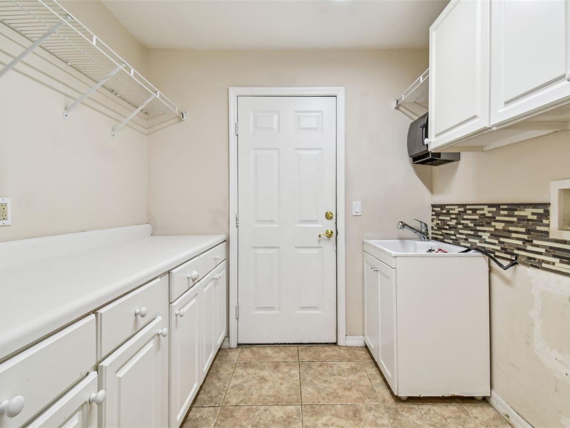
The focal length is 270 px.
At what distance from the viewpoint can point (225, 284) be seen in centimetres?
222

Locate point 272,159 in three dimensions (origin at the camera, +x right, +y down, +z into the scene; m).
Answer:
(-0.10, -0.44, 2.23)

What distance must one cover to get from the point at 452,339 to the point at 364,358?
71 centimetres

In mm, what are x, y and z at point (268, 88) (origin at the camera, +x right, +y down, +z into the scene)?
(-128, -1016, 2221)

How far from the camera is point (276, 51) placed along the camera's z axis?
2237 mm

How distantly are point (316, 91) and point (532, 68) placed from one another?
150 cm

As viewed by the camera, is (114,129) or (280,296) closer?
(114,129)

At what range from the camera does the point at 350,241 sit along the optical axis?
7.36 feet

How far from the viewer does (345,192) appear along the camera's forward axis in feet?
7.34

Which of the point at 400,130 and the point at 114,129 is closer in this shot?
the point at 114,129

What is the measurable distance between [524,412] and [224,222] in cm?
214

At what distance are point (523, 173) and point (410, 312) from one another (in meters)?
0.94

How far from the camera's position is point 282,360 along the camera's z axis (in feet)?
6.63

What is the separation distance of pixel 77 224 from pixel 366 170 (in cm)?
197

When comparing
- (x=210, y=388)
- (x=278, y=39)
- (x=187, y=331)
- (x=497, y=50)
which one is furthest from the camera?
(x=278, y=39)

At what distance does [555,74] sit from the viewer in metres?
0.85

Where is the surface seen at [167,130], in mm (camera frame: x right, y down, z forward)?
(-957, -680, 2260)

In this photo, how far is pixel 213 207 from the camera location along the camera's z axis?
2.27 m

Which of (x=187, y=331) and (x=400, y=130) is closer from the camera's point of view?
(x=187, y=331)

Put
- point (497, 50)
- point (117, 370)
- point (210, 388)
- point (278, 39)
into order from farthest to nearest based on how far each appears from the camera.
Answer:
point (278, 39), point (210, 388), point (497, 50), point (117, 370)

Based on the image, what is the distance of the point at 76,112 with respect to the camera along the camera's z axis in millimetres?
1513

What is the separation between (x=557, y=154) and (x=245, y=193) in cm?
187

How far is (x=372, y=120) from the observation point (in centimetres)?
223
